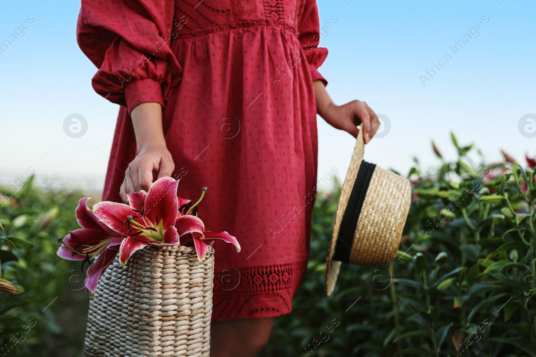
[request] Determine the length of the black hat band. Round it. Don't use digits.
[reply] twenty centimetres
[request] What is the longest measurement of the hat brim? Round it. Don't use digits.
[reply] thirty-three centimetres
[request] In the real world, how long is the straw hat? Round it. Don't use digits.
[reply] thirty-three centimetres
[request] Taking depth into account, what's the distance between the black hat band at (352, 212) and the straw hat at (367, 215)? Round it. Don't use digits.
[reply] three centimetres
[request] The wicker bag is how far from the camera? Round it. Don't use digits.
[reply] eighty-five centimetres
